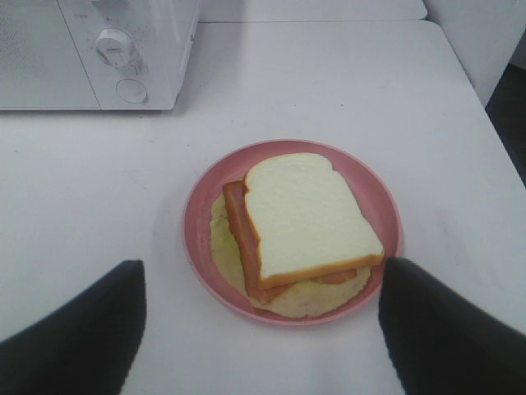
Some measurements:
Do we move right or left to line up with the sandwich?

Right.

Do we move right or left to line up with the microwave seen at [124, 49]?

Left.

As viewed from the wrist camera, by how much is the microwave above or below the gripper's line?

4.6 centimeters up.

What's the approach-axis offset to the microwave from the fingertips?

36.4 centimeters.

